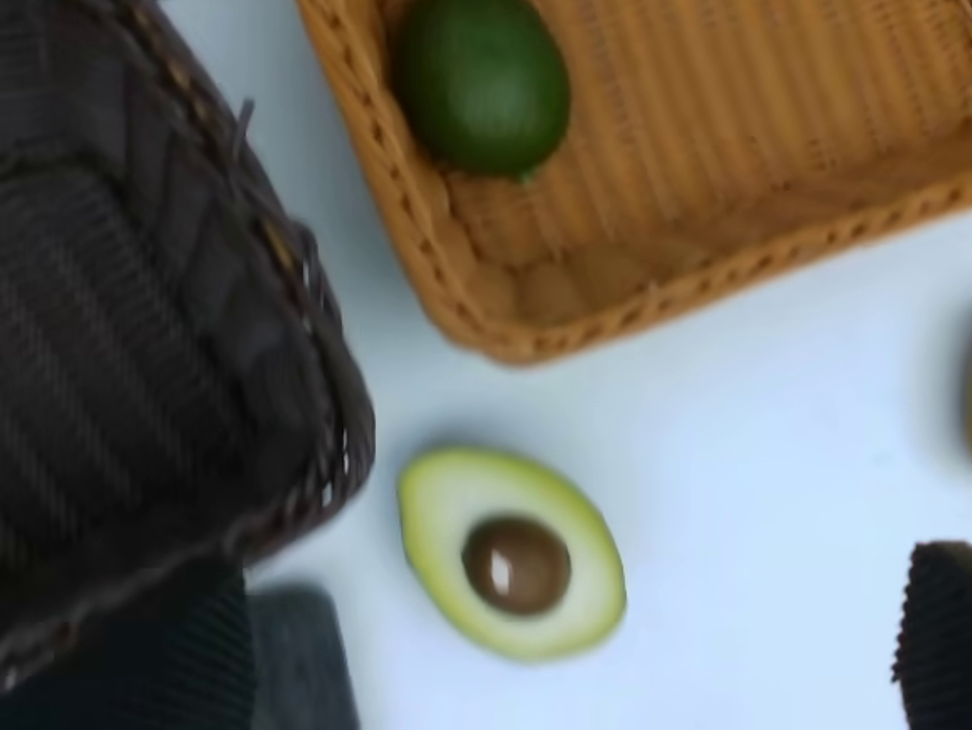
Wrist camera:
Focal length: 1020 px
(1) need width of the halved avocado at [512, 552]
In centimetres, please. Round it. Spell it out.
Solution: Seven centimetres.
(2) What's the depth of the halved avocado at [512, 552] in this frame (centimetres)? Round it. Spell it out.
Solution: Thirty-five centimetres.
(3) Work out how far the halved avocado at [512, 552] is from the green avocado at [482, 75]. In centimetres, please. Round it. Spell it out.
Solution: Sixteen centimetres.
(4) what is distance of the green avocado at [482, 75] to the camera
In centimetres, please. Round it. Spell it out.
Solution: Thirty-four centimetres.
